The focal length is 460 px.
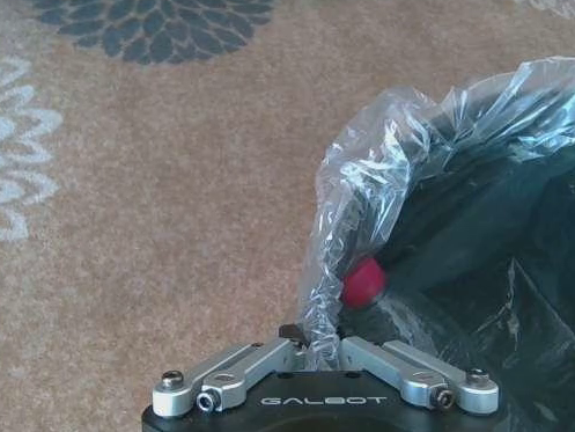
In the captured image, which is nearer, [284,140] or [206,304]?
[206,304]

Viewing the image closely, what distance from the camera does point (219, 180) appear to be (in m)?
0.55

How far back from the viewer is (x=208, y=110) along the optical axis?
1.990ft

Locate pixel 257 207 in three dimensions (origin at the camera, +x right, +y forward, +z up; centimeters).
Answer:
(-3.6, 54.5, 0.9)

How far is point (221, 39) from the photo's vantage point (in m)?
0.68

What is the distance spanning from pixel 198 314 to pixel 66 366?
0.13 metres

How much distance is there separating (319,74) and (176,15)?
0.23 m

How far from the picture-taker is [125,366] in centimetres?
42.7

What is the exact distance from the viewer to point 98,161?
1.754 feet

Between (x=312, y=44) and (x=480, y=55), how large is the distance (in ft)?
0.98

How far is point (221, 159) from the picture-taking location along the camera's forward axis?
1.873ft

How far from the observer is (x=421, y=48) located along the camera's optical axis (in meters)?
0.76

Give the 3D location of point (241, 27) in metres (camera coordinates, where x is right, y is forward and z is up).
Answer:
(-0.071, 0.703, 0.287)

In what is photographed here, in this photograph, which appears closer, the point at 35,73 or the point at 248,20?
the point at 35,73

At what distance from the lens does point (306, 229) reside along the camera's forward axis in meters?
0.54

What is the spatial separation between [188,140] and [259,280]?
205 mm

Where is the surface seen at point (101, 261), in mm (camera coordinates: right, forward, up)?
(-195, 475, -47)

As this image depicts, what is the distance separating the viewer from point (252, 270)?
0.50 metres

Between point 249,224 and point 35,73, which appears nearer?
point 249,224

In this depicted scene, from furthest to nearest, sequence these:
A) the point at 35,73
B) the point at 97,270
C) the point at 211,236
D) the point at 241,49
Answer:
the point at 241,49 > the point at 35,73 > the point at 211,236 > the point at 97,270

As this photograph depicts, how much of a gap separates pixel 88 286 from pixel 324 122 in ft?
1.21

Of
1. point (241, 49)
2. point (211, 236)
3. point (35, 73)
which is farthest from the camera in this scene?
point (241, 49)

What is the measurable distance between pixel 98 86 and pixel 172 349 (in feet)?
1.18
